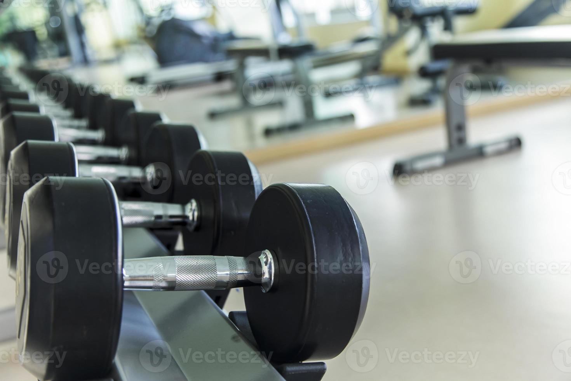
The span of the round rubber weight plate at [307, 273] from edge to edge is 16.8cm.
